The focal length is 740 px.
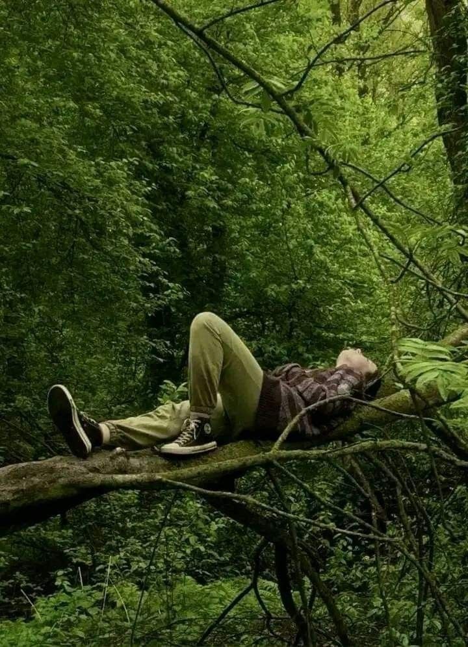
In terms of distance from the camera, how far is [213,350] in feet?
11.1

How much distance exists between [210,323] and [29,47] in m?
5.84

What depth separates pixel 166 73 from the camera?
406 inches

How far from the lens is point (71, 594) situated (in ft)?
21.7

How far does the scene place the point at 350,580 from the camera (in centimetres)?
538

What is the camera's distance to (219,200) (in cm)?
1101

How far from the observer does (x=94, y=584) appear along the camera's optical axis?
6547mm

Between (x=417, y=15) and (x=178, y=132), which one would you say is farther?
(x=178, y=132)

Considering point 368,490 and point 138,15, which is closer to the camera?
point 368,490

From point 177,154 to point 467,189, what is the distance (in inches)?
223

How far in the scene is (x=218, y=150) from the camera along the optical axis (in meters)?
11.6

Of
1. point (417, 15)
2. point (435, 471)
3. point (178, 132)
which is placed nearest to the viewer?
point (435, 471)

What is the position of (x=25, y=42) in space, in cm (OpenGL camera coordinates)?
(-223, 300, -788)

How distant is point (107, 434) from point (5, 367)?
16.0ft

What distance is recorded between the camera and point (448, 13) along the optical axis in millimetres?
6281

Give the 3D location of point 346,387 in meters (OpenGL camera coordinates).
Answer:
(0.54, -0.31, -3.52)

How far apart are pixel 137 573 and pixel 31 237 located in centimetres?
348

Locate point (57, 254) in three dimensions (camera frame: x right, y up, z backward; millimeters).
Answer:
(-1819, 707, -7602)

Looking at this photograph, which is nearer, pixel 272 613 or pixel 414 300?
pixel 272 613

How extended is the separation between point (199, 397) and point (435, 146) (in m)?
7.16

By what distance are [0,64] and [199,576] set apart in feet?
17.2

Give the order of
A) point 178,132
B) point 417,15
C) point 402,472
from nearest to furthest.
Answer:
point 402,472, point 417,15, point 178,132

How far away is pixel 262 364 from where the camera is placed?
10.1 metres
